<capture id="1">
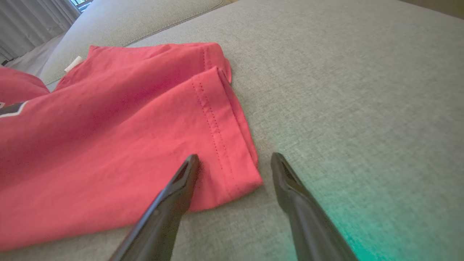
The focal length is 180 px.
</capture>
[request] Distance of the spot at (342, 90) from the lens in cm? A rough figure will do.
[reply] 12
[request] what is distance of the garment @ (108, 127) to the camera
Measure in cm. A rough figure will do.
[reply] 14
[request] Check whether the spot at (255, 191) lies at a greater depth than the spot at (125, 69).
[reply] no
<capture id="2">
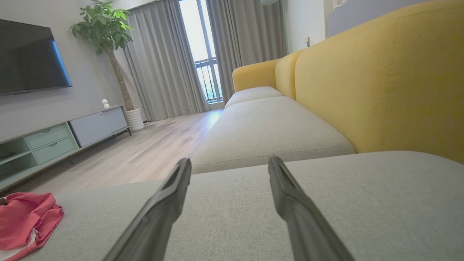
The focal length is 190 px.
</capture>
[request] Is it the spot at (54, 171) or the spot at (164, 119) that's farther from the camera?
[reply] spot at (164, 119)
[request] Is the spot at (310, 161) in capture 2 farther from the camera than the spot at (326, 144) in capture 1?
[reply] yes
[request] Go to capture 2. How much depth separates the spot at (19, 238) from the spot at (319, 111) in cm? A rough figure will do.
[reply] 65
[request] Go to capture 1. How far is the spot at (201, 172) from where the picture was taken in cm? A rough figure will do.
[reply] 11
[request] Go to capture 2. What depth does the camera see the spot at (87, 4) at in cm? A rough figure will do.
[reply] 299
